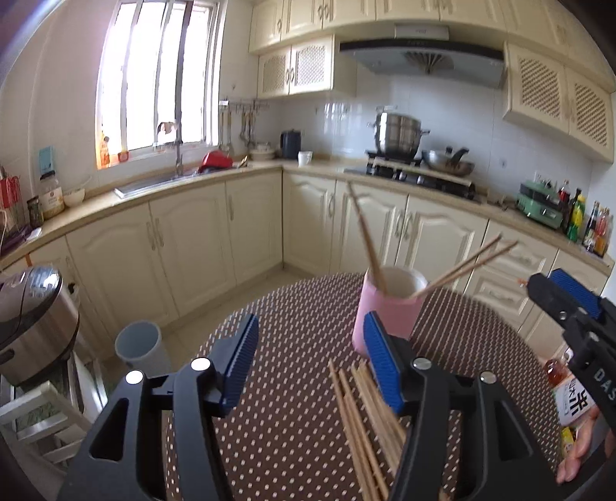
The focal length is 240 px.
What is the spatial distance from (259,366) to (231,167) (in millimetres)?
1318

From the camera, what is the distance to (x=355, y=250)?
1.357m

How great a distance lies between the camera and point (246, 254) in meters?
1.464

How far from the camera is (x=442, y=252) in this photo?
3.371 feet

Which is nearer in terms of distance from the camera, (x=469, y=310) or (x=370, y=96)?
(x=469, y=310)

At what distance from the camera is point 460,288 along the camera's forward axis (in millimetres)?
1024

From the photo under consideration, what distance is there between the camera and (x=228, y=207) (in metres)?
1.230

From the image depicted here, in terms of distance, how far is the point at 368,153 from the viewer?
1224mm

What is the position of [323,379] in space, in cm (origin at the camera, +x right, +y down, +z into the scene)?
(1.8, 15.3, 27.5)

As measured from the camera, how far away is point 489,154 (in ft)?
3.576

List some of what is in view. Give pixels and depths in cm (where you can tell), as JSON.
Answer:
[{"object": "grey bin", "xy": [141, 347], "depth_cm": 86.4}, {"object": "brown dotted tablecloth", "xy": [293, 405], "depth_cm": 24.0}, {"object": "rice cooker", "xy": [31, 320]}, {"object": "pink cup", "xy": [389, 312], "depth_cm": 25.7}]

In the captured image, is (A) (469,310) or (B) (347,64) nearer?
(A) (469,310)

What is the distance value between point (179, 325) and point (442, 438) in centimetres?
142.1

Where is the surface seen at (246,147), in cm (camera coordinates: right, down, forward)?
(-52.9, -93.7, 179.3)

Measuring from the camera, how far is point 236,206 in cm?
127.4

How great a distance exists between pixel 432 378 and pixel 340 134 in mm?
1971

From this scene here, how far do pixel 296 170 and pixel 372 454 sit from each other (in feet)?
4.714

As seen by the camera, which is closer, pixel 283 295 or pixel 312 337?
pixel 312 337
